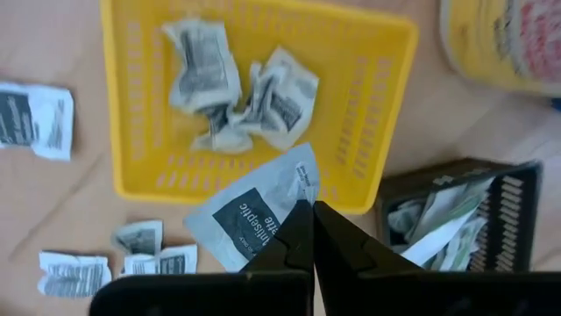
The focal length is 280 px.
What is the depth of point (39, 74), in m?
0.179
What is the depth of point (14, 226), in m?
0.216
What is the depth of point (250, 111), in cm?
19.1
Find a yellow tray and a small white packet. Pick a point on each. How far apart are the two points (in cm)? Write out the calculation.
Yellow tray: pixel (353, 45), depth ≈ 18.4 cm
Small white packet: pixel (76, 276), depth ≈ 23.0 cm
Offset in the image plane ≈ 27.4 cm
Depth offset = 23.0 - 18.4 = 4.6 cm
Distance = sqrt(offset in the image plane^2 + depth offset^2) = sqrt(27.4^2 + 4.6^2) = 27.8 cm
